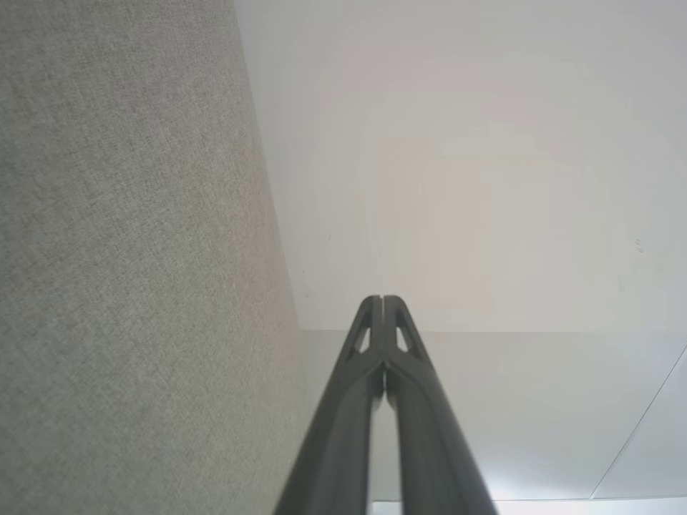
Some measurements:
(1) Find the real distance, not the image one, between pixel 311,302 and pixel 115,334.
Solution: 60.3 cm
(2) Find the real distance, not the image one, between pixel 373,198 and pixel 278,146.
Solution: 18.0 cm
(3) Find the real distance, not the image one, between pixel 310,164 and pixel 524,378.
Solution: 70.5 cm
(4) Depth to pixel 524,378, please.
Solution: 81.8 cm
